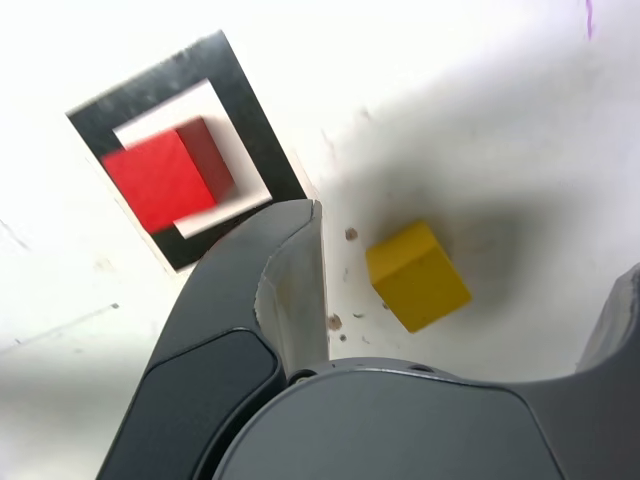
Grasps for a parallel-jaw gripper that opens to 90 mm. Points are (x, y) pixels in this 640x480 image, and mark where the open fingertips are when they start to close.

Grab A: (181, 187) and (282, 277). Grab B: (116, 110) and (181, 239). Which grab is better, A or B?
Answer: B

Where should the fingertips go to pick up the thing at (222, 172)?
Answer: [[117, 115], [227, 221]]

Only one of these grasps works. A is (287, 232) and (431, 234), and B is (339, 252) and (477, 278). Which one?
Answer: B

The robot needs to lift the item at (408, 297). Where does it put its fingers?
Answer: [[366, 290], [459, 237]]

